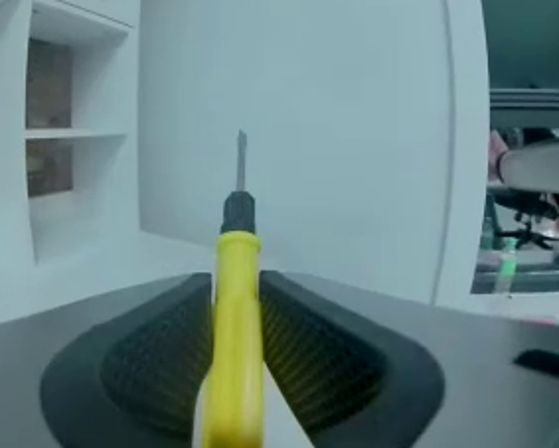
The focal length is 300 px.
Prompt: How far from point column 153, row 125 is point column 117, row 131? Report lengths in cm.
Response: 38.9

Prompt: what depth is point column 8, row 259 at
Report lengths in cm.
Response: 41.9

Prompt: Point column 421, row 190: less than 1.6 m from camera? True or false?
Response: True.

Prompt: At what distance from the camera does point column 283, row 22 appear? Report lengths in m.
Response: 0.708

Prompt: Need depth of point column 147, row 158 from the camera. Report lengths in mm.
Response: 958

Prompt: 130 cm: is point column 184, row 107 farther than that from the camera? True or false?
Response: False.

